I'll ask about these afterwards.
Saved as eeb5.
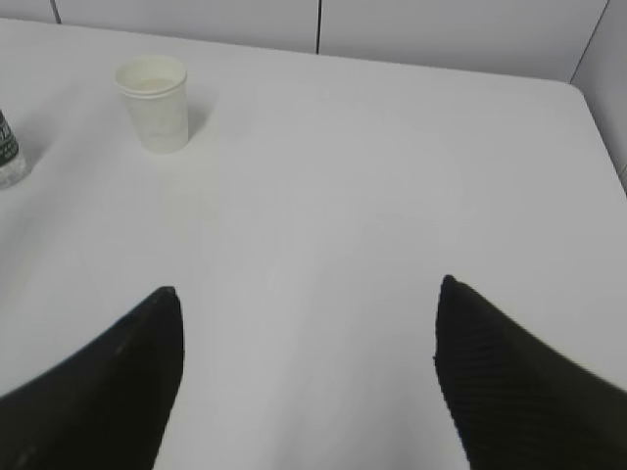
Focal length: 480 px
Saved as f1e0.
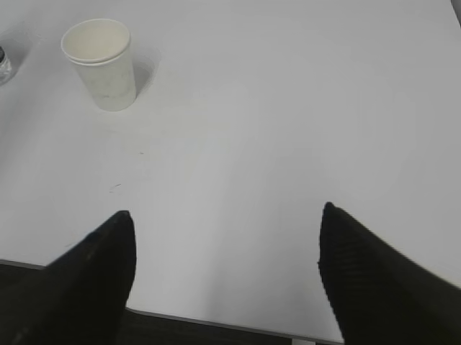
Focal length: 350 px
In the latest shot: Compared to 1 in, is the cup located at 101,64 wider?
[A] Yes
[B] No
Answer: A
